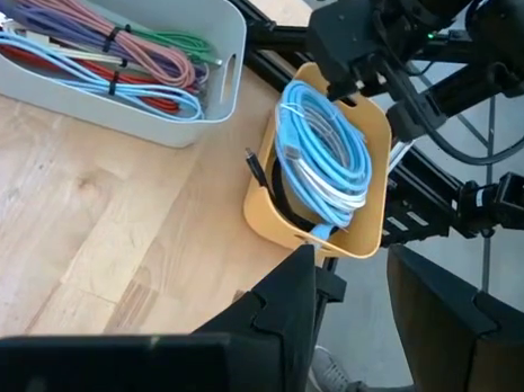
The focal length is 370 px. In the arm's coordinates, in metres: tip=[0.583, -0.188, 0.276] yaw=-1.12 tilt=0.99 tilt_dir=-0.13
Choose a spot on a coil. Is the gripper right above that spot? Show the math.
Coil: pixel (319, 156)
Spot straight below the gripper: (122, 319)
Error right in the picture ≈ 0.123 m
Error up in the picture ≈ 0.153 m
Picture right, in the arm's axes = (cos(yaw), sin(yaw)) = (cos(-1.12), sin(-1.12)) = (0.436, -0.900)
Picture up, in the arm's axes = (-sin(yaw), cos(yaw)) = (0.900, 0.436)
Move = error right × picture right + error up × picture up = 0.123 × (0.436, -0.900) + 0.153 × (0.900, 0.436) = (0.191, -0.044) m
Target = tip + move = (0.583, -0.188) + (0.191, -0.044) = (0.774, -0.232) m
Distance to move = √(0.191² + (-0.044)²) = 0.196 m
Lined up (within 0.02 m)? 0.196 ≥ 0.02, so no
